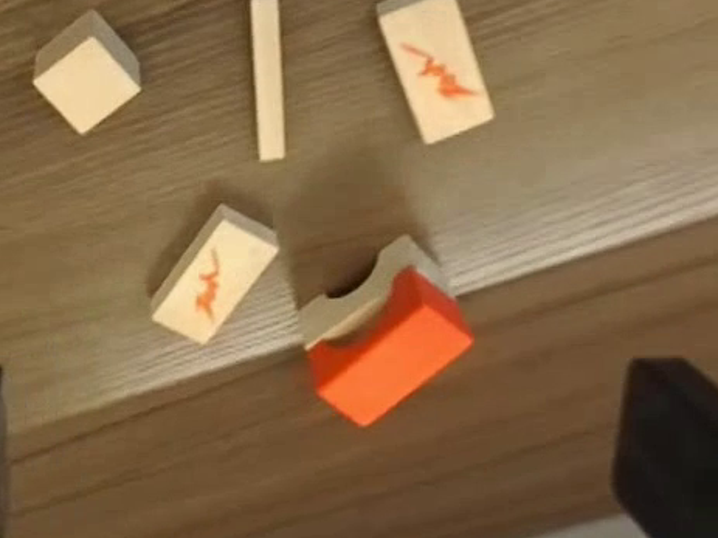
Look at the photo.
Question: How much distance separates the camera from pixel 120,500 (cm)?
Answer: about 57.2 centimetres

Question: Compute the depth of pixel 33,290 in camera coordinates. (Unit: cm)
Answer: about 49.5 centimetres

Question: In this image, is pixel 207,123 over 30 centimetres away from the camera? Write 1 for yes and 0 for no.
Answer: 1

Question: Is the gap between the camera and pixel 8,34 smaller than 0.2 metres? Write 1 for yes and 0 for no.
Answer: 0

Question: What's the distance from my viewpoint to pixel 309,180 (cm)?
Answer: about 48.8 centimetres

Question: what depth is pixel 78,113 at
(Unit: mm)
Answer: about 421 millimetres

